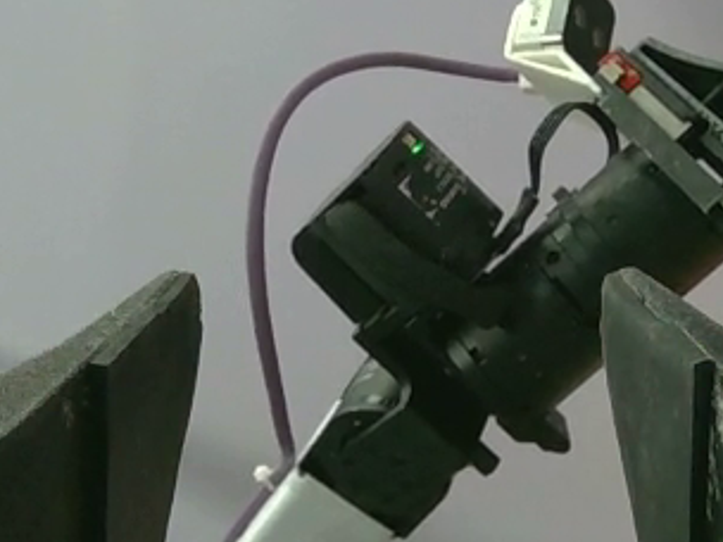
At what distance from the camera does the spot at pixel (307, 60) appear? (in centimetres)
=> 81.2 cm
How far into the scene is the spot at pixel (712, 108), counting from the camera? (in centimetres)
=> 33.6 cm
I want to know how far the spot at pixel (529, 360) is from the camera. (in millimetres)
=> 352 mm
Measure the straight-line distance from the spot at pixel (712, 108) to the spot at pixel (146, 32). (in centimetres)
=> 59.5 cm
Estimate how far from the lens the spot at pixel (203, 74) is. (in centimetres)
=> 81.8 cm
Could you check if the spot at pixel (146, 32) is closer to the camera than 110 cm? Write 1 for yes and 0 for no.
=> 1
